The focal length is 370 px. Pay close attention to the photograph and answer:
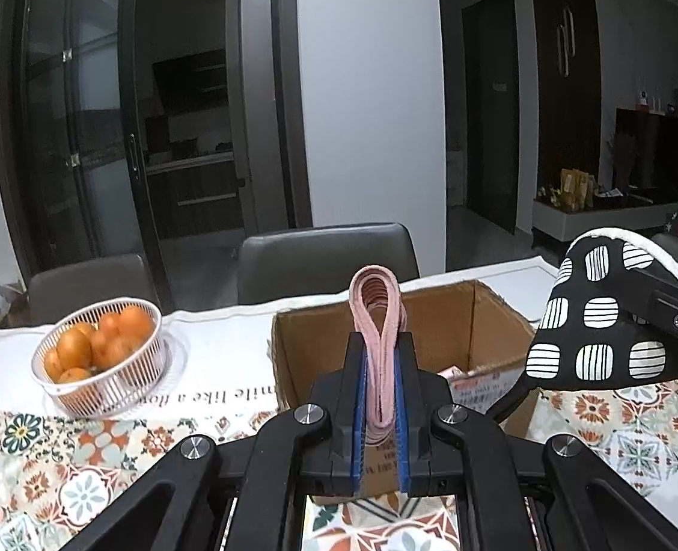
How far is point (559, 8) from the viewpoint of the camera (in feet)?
5.854

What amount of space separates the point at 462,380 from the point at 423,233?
137.4 centimetres

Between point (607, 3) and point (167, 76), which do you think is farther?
point (167, 76)

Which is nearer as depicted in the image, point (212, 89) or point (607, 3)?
point (607, 3)

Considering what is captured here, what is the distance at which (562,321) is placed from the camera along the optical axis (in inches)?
5.75

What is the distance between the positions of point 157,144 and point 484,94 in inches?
124.06

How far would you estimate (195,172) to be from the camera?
3110 millimetres

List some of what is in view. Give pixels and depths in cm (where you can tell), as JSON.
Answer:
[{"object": "mitt", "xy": [594, 334], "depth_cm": 13.2}, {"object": "pink coiled band", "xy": [376, 310]}, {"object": "patterned tile cloth", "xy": [23, 442]}, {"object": "open cardboard box", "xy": [444, 328], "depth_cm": 42.0}]

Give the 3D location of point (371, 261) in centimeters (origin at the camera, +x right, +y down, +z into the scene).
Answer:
(6.5, -2.7, 74.7)

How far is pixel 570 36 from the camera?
5.994 ft

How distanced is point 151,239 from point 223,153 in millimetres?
1828

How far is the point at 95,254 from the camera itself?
1522 mm

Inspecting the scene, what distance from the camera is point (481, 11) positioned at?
248.3 centimetres

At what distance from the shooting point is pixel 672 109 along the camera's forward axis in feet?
6.878

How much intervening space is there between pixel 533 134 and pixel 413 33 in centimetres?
154.4

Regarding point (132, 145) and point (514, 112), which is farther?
point (514, 112)

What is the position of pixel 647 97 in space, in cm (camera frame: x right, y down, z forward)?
(259.5, -148.9, 203.9)

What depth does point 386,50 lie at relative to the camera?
124.1 cm
